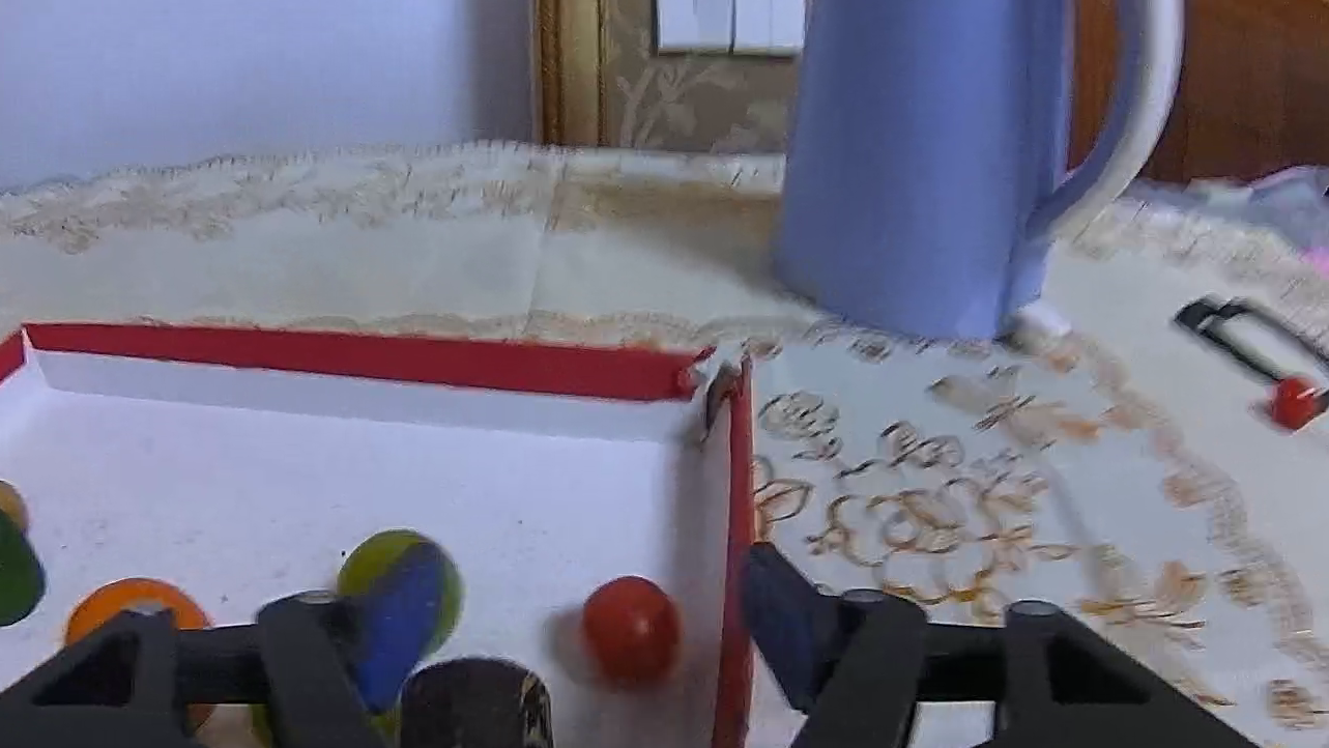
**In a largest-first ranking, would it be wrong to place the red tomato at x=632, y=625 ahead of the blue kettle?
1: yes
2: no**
1

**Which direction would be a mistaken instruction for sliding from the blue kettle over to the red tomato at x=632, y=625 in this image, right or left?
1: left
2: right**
2

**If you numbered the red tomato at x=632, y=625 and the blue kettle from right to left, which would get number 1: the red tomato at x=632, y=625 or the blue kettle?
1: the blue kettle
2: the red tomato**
1

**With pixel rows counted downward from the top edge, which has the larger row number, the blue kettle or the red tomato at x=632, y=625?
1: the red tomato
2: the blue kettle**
1

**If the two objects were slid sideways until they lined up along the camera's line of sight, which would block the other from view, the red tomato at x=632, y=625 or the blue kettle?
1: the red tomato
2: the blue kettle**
1

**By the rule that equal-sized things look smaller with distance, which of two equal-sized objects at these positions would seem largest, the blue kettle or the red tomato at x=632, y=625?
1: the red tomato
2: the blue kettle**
1

